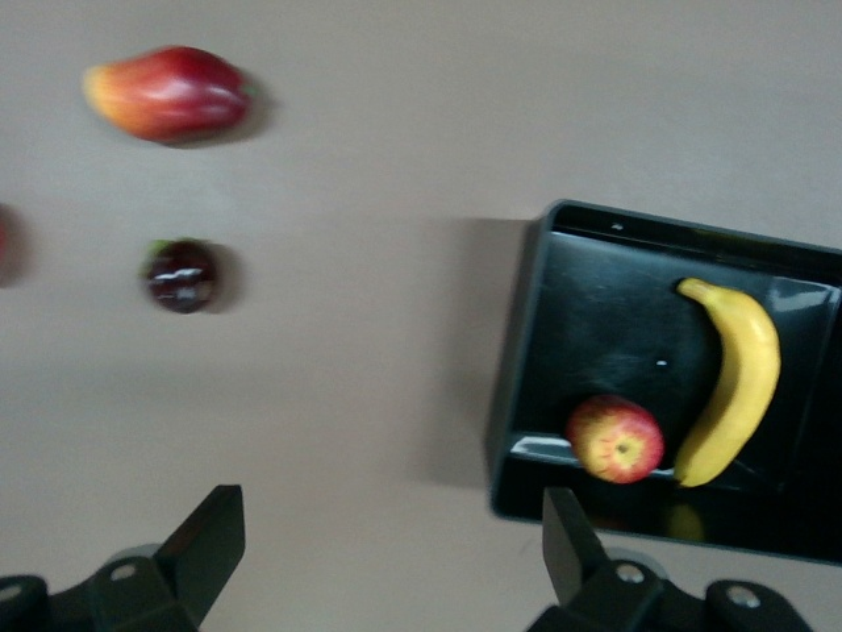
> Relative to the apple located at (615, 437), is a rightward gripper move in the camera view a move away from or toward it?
Toward.
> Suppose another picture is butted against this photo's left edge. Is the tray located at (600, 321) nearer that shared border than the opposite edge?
No.
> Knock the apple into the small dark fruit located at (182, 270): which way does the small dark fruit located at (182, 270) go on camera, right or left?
Left.
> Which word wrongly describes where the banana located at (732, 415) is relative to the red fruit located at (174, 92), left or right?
Left.
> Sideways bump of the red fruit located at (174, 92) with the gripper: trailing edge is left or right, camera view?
Right.
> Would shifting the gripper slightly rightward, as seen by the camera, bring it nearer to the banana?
Yes.
